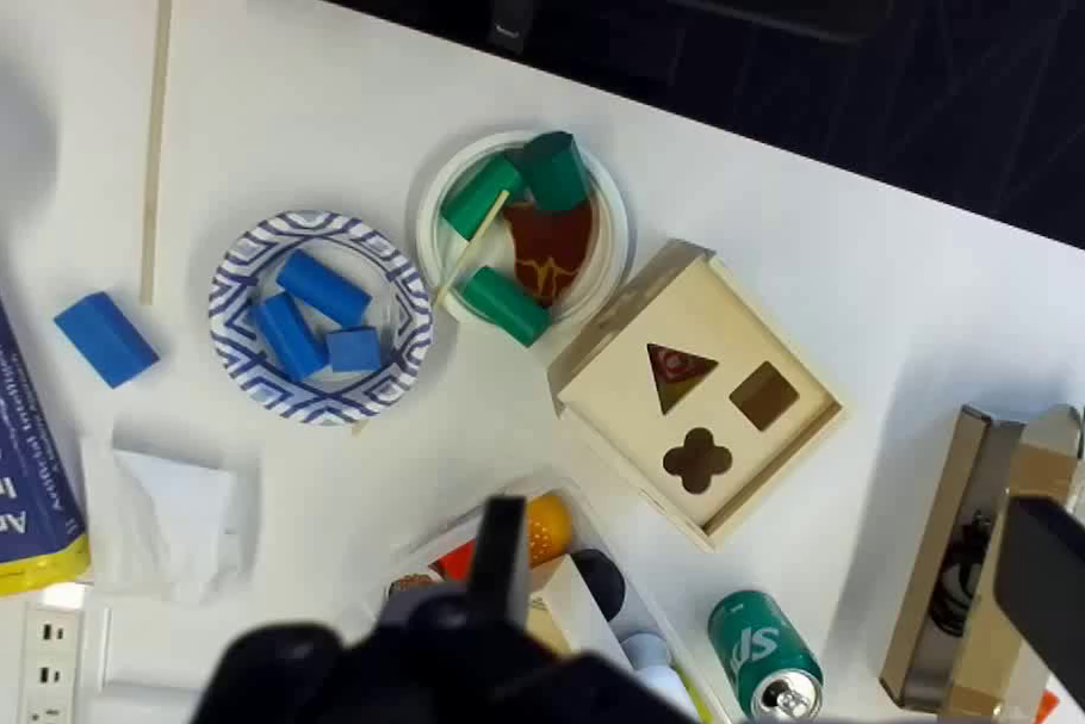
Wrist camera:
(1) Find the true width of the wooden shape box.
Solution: about 0.179 meters
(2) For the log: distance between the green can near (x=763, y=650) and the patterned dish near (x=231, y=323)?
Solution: about 0.467 meters
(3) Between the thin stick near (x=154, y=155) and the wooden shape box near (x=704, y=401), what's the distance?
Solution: about 0.422 meters
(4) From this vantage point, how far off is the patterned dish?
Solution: about 0.620 meters
